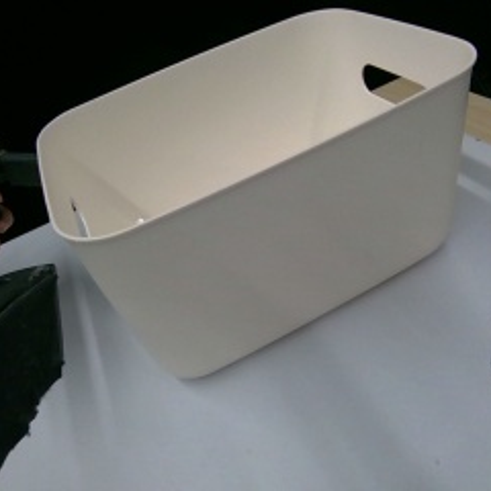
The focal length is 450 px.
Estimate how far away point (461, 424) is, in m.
0.245
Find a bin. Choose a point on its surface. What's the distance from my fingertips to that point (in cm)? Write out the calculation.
Where the fingertips would meet: pixel (267, 271), depth ≈ 11.2 cm
Bin: pixel (260, 193), depth ≈ 22.1 cm
Forward = object depth − fingertip depth = 22.1 − 11.2 = 10.9 cm
Right of the fingertips ≈ 0.5 cm
Down from the fingertips ≈ -3.2 cm
Total distance = √(forward² + right² + down²) = √(10.9² + 0.5² + (-3.2)²) = 11.4 cm
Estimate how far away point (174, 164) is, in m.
0.394
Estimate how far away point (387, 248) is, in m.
0.296
